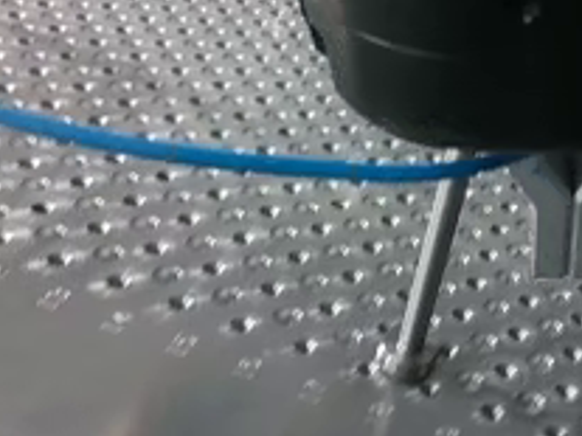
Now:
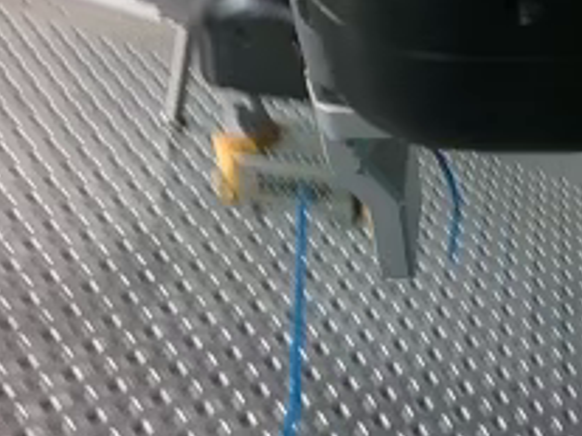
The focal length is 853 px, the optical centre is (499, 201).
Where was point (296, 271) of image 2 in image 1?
hidden
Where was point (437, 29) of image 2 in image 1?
on the gripper
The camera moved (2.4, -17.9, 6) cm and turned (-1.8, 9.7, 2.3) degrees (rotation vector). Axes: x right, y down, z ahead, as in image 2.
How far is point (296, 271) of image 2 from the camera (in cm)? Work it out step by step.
In image 1: hidden, so can't triangulate
Depth by eye ≈ 47.5 cm
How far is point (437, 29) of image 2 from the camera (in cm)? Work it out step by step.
In image 1: it moves with the camera, so can't triangulate
Depth by eye ≈ 8.3 cm
